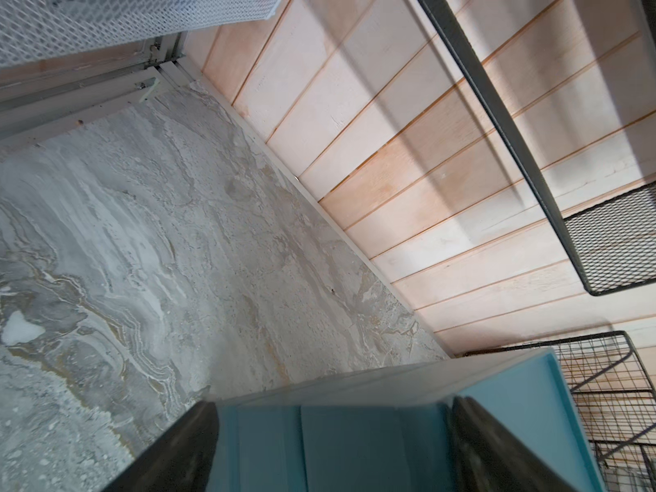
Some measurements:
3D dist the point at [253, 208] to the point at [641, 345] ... 24.4in
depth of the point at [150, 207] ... 10.8in
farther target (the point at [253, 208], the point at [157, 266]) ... The point at [253, 208]
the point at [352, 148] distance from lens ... 15.5in
